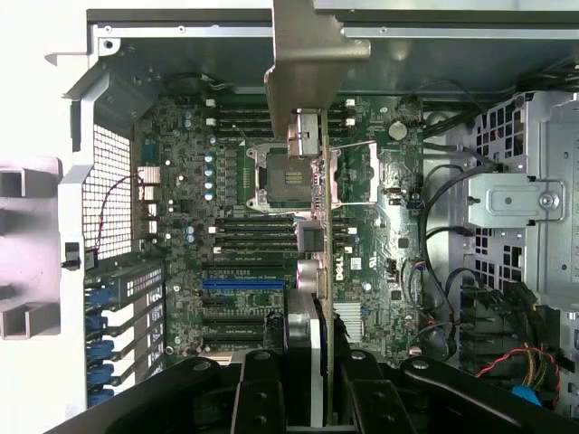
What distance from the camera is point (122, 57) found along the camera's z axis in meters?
0.261

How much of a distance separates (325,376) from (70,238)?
21.0 centimetres

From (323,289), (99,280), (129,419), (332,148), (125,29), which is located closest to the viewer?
(129,419)

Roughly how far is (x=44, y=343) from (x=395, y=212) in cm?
43.1

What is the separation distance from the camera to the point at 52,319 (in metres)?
0.400

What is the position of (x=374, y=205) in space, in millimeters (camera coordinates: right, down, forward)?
(93, -17, 390)

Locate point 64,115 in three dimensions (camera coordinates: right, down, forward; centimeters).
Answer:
(-16.2, -7.7, 25.5)

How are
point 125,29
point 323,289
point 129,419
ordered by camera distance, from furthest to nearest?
1. point 125,29
2. point 323,289
3. point 129,419

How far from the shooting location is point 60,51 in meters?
0.240

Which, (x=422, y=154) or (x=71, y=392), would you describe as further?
(x=422, y=154)

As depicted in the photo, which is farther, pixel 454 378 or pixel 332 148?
pixel 332 148

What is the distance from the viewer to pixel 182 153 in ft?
1.273

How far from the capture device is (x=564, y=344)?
304mm

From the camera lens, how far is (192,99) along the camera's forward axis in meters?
0.385

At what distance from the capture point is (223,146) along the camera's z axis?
38.9cm

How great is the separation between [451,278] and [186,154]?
31.4 cm

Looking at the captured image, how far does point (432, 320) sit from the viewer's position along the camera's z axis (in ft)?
1.278

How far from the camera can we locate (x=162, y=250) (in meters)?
0.392

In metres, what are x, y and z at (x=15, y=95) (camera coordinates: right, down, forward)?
(-0.314, -0.145, 0.406)

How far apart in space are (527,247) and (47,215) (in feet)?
1.639

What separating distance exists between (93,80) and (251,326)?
27.7cm

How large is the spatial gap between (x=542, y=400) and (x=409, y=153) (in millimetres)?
262
